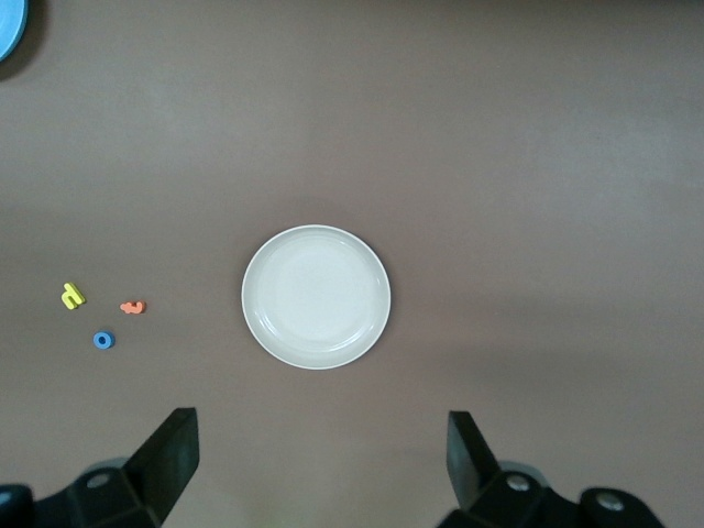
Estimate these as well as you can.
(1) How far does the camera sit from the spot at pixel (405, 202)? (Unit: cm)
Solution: ~56.9 centimetres.
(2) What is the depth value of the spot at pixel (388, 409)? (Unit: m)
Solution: ~0.621 metres.
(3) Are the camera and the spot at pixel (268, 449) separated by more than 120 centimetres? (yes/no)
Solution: No.
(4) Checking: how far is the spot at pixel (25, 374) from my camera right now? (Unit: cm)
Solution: ~62.2 centimetres.
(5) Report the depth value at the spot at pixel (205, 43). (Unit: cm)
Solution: ~53.9 centimetres.
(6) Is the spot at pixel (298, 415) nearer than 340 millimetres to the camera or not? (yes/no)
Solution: No.
